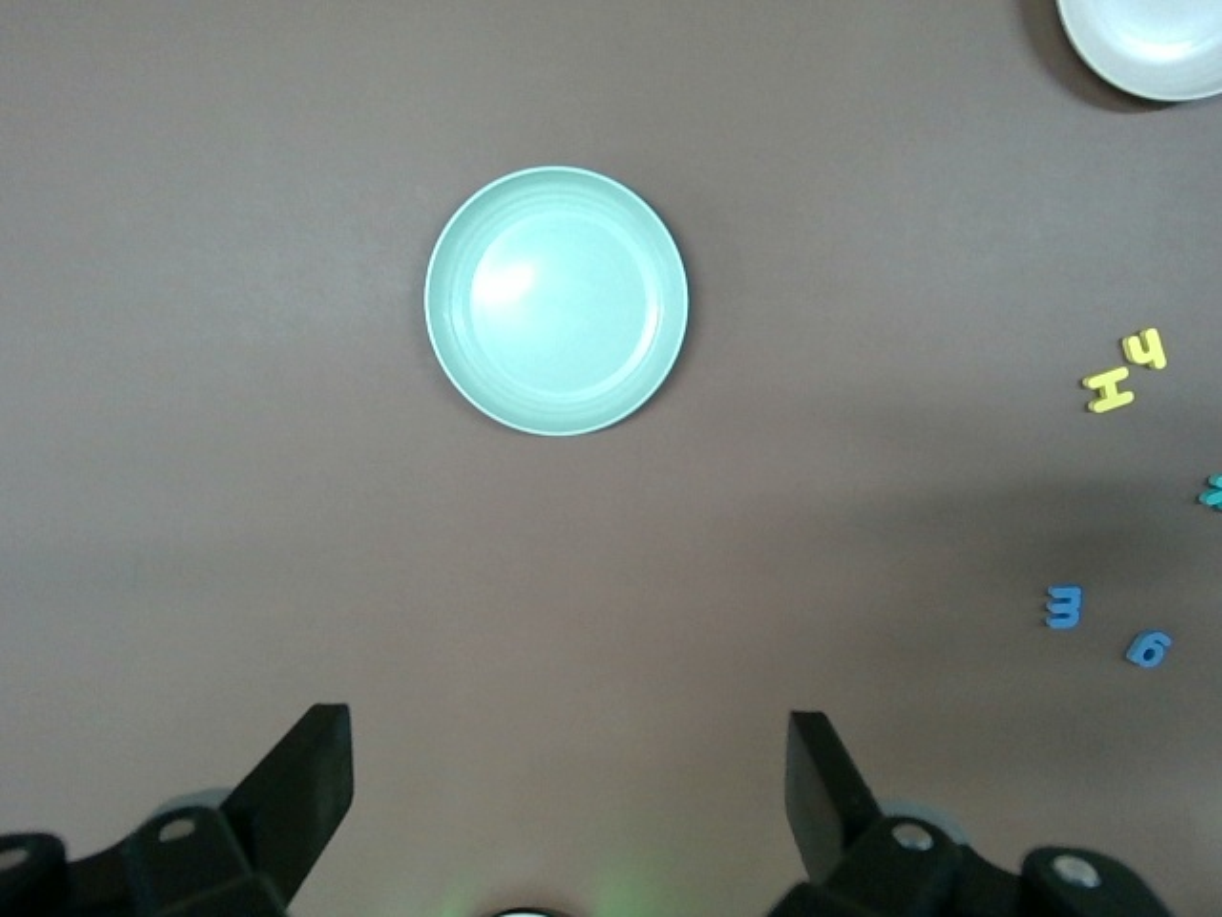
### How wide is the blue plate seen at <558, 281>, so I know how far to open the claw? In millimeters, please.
around 197 millimeters

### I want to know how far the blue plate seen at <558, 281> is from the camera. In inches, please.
around 22.7 inches

